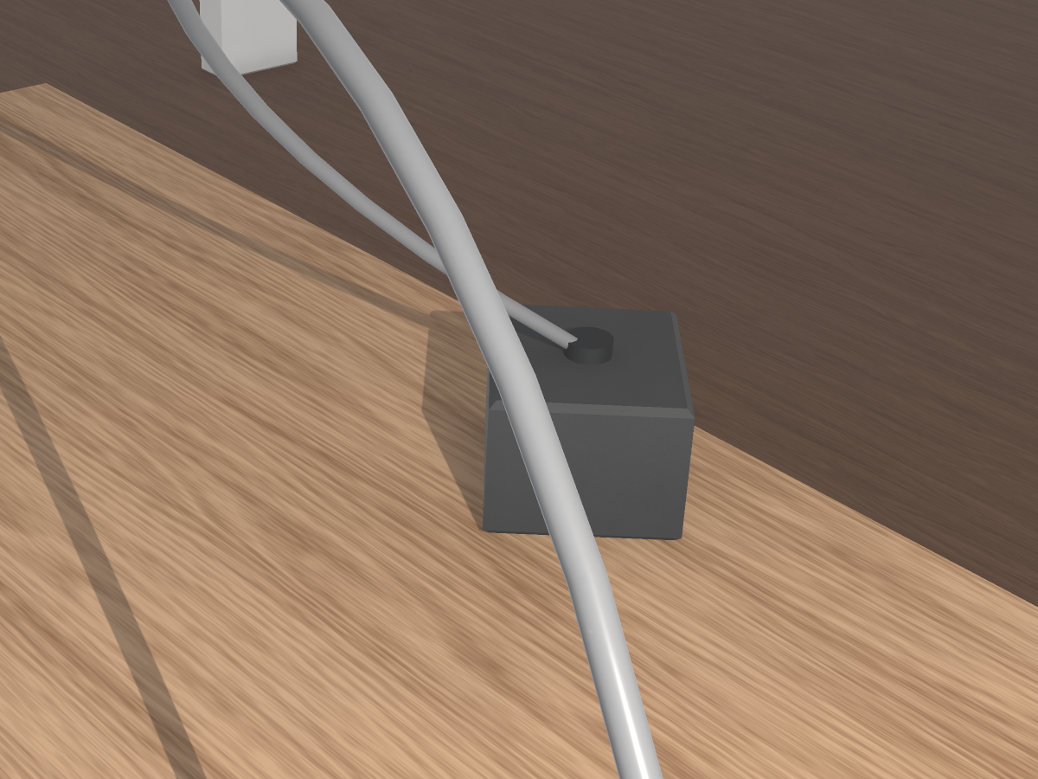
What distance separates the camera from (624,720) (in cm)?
19.4

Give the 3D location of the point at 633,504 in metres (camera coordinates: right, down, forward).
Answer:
(0.032, 0.032, 0.519)

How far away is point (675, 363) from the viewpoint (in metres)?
0.530

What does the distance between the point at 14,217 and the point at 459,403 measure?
0.214 meters

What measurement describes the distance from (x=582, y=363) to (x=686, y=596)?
7.3 cm

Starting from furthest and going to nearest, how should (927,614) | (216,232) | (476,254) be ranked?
1. (216,232)
2. (927,614)
3. (476,254)

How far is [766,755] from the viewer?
0.446 m

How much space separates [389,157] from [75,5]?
10.909 feet

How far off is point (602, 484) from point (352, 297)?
171 millimetres

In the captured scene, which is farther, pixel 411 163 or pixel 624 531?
pixel 624 531

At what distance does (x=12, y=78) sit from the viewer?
302.5 centimetres

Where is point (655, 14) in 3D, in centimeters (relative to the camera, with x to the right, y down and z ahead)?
(25.7, -70.8, 352.0)

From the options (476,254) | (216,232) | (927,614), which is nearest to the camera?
(476,254)

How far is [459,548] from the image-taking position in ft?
1.698

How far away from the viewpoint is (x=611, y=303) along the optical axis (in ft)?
7.865

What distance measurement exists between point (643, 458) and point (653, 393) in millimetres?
18

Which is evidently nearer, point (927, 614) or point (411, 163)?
point (411, 163)

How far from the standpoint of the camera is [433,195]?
21.6 cm

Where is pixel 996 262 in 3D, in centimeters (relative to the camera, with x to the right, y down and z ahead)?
(65.9, -17.5, 257.6)

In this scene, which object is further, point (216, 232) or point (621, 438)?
point (216, 232)

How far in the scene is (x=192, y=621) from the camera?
1.577 feet

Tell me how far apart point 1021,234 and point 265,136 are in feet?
3.729

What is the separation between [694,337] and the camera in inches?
91.41
